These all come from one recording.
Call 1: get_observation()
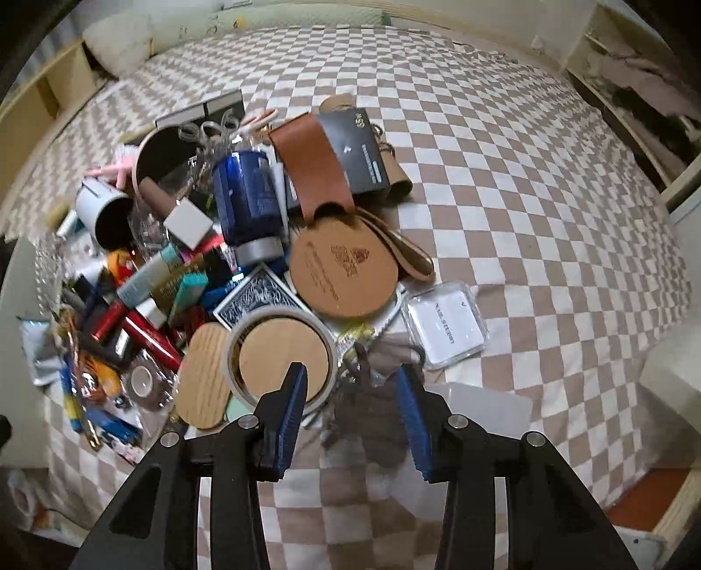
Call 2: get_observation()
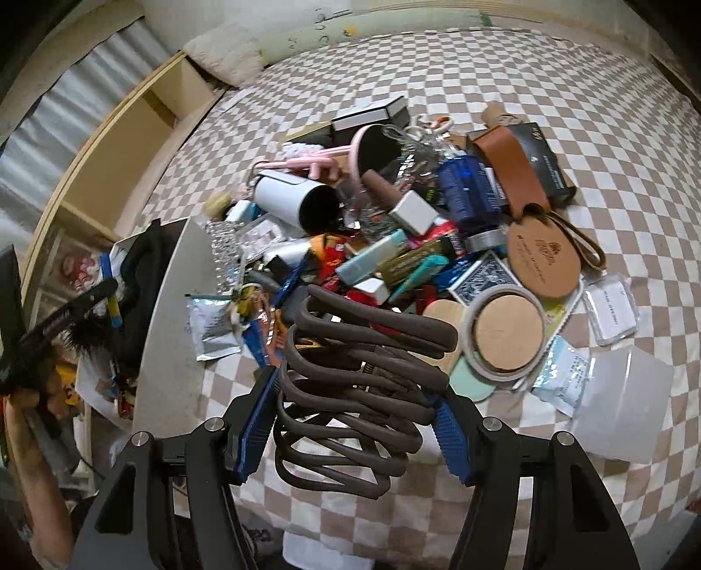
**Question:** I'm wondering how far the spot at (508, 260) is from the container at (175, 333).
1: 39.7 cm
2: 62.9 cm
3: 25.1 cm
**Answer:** 1: 39.7 cm

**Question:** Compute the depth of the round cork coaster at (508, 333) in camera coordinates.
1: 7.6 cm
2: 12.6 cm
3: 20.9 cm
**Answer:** 3: 20.9 cm

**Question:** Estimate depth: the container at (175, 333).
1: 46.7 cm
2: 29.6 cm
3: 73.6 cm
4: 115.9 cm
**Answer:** 2: 29.6 cm

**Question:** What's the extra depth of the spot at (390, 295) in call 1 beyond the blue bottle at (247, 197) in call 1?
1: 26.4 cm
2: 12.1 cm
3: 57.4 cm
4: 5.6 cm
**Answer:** 4: 5.6 cm

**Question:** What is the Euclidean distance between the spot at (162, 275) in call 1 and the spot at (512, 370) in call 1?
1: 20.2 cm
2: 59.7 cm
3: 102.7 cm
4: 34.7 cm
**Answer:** 4: 34.7 cm

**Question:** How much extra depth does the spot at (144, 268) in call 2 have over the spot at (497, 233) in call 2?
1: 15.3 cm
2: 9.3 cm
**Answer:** 2: 9.3 cm

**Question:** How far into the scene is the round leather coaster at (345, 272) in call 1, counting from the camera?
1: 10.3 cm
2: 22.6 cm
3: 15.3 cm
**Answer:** 2: 22.6 cm

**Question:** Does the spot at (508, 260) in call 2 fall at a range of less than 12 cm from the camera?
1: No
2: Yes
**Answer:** 1: No

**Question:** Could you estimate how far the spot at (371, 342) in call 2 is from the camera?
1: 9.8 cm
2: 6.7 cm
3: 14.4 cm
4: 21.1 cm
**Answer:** 1: 9.8 cm

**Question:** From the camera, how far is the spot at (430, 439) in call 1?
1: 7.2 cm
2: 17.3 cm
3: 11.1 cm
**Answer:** 1: 7.2 cm

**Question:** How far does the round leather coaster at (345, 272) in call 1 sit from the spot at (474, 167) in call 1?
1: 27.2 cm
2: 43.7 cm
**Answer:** 1: 27.2 cm

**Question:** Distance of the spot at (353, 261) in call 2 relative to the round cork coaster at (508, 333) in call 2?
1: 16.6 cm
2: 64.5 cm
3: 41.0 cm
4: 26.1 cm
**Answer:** 1: 16.6 cm

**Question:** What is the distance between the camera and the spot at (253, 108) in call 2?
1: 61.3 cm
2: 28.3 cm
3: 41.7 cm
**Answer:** 1: 61.3 cm

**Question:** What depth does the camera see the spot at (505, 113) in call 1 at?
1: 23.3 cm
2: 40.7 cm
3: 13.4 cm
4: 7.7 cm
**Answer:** 2: 40.7 cm

